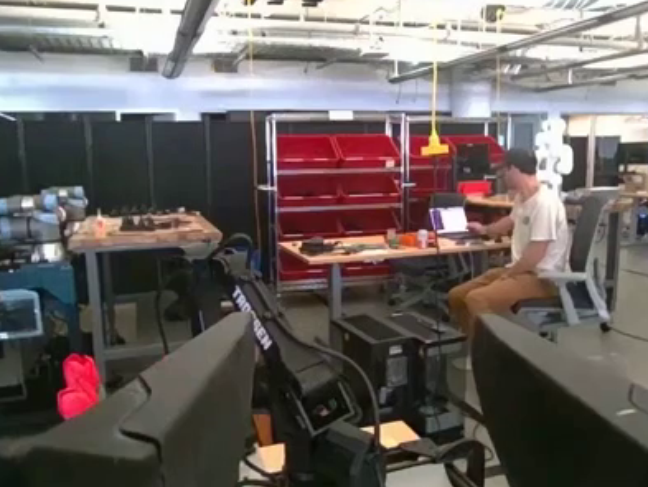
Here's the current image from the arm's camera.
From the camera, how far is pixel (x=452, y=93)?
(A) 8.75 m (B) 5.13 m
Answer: (B)
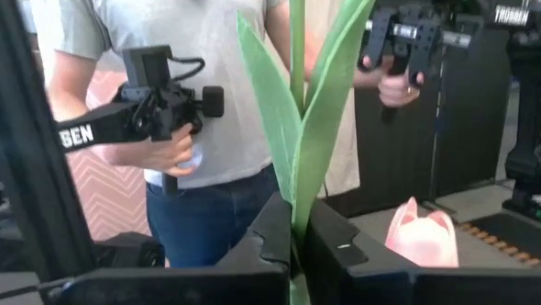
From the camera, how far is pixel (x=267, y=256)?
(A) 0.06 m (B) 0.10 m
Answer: (A)
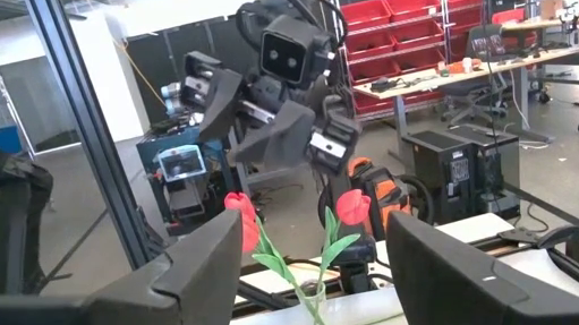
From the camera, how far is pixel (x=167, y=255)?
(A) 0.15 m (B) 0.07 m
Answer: (B)
